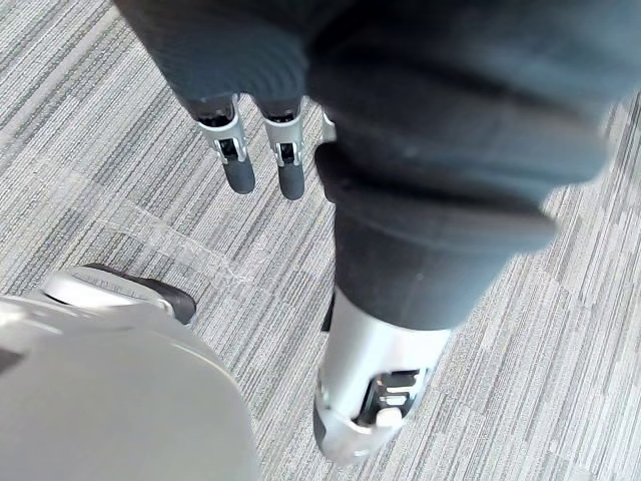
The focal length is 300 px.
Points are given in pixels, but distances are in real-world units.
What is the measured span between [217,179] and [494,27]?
57.0 centimetres

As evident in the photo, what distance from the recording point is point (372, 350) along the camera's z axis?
0.107 metres

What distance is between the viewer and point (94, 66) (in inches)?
19.44

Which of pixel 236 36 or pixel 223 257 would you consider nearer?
pixel 236 36

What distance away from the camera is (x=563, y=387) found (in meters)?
0.937

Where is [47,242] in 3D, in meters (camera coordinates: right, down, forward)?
(-0.431, -0.012, 0.459)

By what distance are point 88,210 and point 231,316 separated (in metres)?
0.284

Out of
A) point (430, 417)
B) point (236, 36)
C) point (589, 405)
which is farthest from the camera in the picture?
point (589, 405)

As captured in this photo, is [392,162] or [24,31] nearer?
[392,162]

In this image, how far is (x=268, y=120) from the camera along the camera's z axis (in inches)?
5.52

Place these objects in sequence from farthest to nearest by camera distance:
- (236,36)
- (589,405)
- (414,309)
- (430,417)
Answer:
1. (589,405)
2. (430,417)
3. (414,309)
4. (236,36)

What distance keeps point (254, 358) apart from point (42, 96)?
0.549m

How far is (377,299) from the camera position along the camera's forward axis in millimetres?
73

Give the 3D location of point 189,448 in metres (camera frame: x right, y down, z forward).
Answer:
(-0.074, 0.105, 0.160)

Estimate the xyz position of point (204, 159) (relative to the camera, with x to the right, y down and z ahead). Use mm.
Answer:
(-225, -162, 544)

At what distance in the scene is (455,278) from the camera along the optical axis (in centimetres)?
6.4

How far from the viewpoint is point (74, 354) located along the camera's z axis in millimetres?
163

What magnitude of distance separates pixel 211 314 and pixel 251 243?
0.145 m

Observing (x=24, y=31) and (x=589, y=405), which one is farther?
(x=589, y=405)

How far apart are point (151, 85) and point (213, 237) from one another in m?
0.281

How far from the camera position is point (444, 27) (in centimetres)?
4.0

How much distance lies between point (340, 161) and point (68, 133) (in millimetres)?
613

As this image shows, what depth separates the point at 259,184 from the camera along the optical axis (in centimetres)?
58.3
